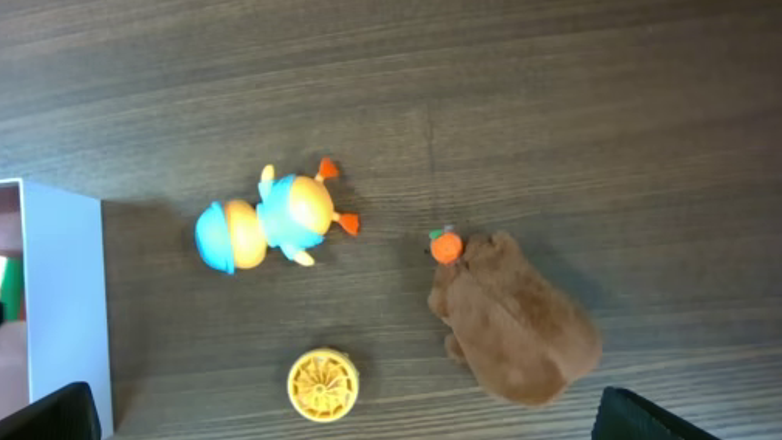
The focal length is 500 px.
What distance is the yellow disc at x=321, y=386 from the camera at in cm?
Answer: ~35.9 centimeters
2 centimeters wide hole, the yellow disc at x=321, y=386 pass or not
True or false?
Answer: false
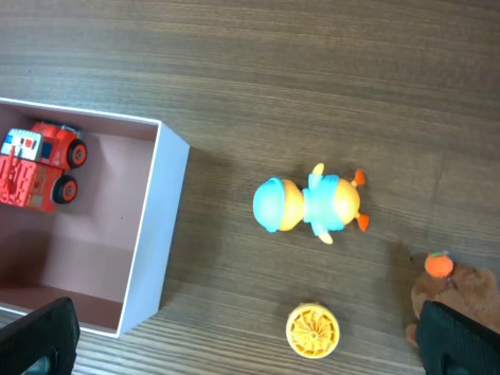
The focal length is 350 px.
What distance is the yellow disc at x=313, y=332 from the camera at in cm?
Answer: ~33.3 centimeters
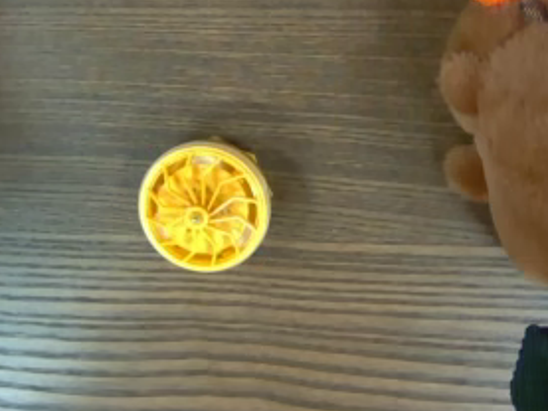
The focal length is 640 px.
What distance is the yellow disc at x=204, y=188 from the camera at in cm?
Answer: ~24.7 centimeters
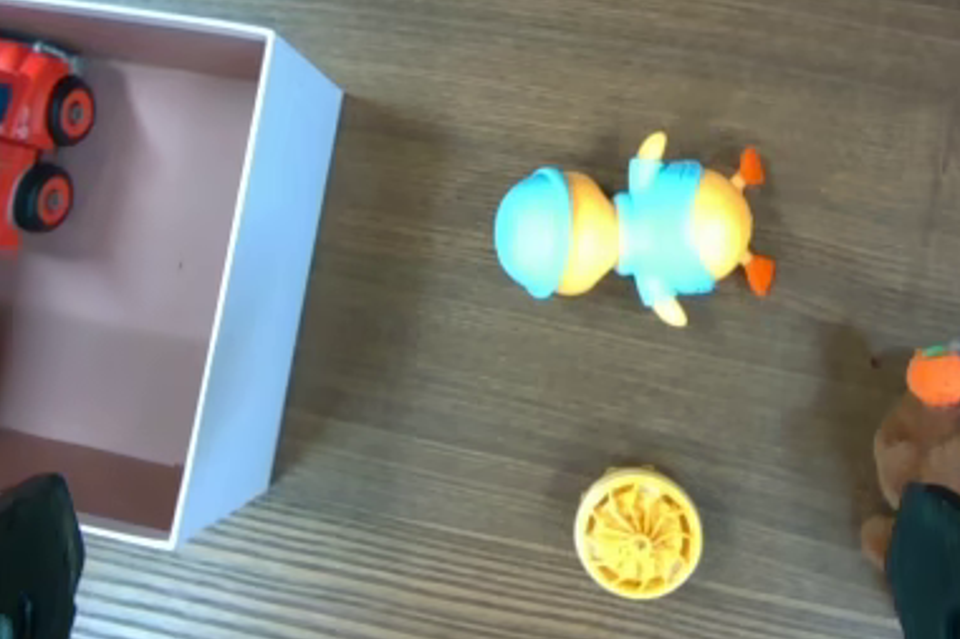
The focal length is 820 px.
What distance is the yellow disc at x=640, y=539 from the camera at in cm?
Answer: ~33.2 centimeters
